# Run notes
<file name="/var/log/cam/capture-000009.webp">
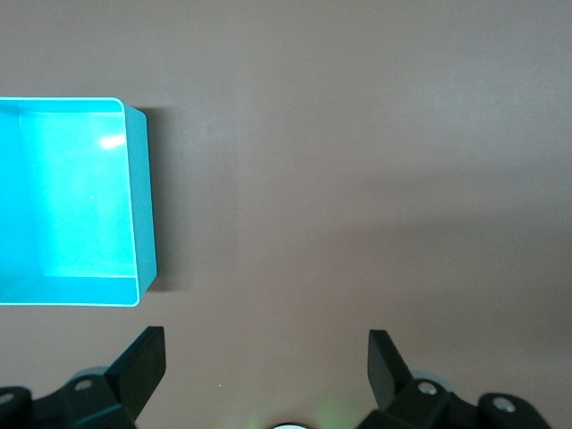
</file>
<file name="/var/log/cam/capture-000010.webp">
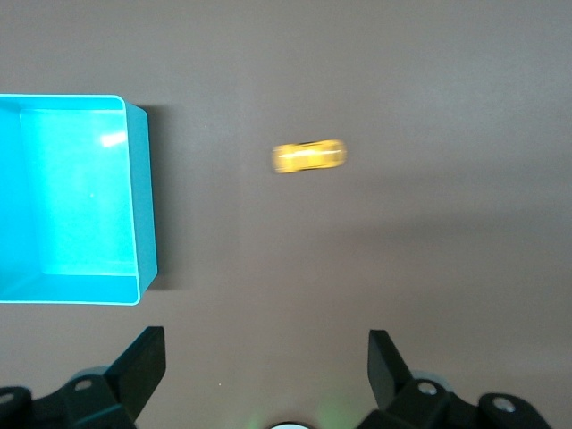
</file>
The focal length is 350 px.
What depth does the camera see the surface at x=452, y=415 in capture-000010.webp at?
9.8 centimeters.
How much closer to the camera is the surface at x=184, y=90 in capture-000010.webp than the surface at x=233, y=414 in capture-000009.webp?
12.4 centimeters.
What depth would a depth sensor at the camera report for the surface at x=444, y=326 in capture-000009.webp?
66.1 centimeters.
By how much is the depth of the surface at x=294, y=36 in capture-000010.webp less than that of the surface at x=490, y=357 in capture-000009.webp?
11.2 centimeters.
